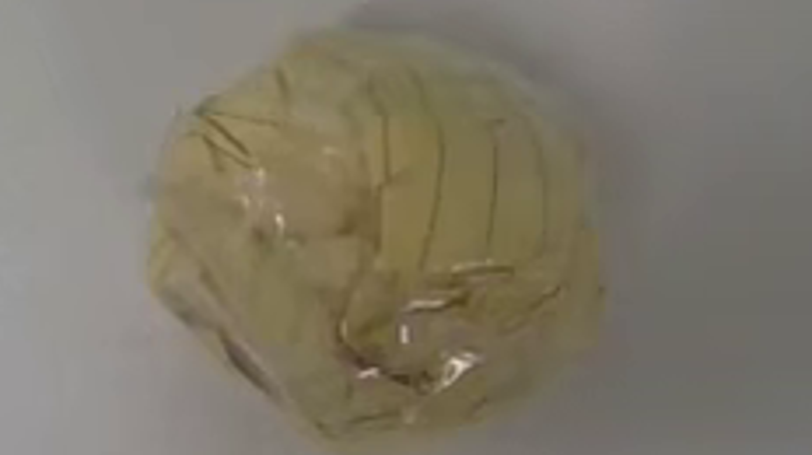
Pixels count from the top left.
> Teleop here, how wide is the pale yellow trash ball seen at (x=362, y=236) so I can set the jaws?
2.4 in
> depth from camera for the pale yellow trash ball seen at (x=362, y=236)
7.3 in
